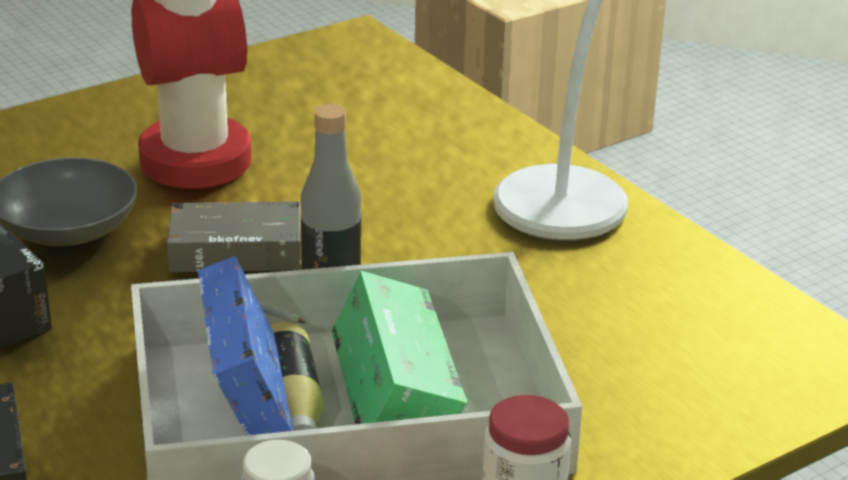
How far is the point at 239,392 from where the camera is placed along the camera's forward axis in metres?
1.448

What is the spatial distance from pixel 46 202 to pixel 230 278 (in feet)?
1.496

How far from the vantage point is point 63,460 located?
5.028ft

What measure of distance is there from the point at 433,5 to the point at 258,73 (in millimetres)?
1405

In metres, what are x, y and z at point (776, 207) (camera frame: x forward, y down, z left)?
(3.504, -0.067, -0.727)

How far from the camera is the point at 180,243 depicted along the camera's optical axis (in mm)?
1785

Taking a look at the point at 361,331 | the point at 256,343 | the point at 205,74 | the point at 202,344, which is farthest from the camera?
the point at 205,74

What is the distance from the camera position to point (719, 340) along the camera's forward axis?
5.631 feet

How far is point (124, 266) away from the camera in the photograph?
5.942ft

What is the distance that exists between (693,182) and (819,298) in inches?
18.63

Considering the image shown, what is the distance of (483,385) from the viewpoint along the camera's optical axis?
1.638 meters

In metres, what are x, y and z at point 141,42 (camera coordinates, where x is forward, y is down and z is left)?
(1.905, -0.221, 0.317)

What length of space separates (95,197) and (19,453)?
0.536 m

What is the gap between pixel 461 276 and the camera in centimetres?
170.5

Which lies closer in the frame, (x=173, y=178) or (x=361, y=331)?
(x=361, y=331)

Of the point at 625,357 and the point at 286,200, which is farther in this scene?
the point at 286,200

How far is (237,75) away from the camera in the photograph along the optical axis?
2.209m
